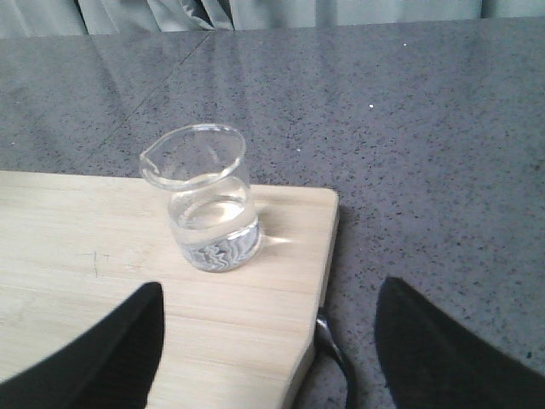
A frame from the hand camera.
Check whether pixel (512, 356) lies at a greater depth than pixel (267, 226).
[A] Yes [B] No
B
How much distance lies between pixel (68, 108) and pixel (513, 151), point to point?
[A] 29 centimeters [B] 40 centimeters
B
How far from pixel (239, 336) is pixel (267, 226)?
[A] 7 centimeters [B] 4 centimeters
A
